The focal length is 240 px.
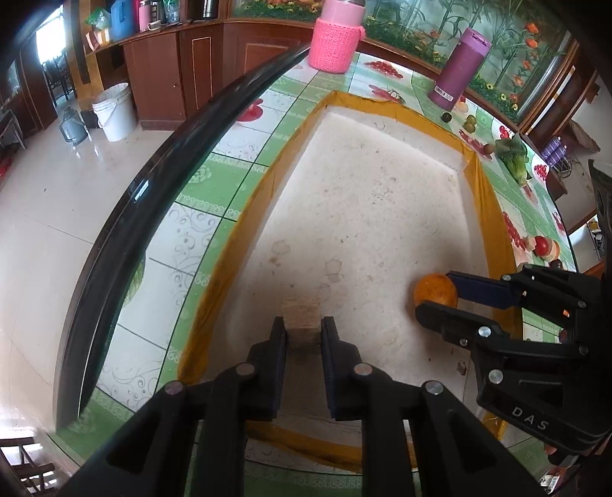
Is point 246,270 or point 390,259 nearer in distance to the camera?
point 246,270

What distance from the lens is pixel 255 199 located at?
115mm

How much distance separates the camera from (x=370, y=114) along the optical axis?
0.217 meters

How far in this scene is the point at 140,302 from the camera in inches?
4.67

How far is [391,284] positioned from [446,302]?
41 millimetres

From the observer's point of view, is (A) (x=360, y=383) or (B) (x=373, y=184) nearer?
(A) (x=360, y=383)

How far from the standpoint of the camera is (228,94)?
0.704 ft

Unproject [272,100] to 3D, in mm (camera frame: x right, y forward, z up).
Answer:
(-35, 226, 191)

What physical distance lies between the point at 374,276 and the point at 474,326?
75 mm

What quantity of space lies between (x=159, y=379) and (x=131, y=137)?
1775 mm

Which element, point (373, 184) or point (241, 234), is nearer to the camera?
point (241, 234)

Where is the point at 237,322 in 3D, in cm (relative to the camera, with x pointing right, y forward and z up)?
(-3.6, 12.4, -3.3)

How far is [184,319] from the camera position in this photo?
12.1 cm

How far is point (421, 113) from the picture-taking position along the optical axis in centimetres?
30.1

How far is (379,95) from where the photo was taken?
0.963ft

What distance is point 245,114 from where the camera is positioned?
0.205m

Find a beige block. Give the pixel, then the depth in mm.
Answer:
(301, 319), 110 mm

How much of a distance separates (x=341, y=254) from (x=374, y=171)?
3.93 inches

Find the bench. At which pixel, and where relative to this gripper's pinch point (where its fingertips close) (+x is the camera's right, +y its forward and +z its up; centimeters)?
(214, 190), offset (-6.5, 3.0, 8.9)

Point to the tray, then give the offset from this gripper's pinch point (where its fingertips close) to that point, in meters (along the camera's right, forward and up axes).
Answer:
[493, 213], offset (0.181, 0.033, 0.081)
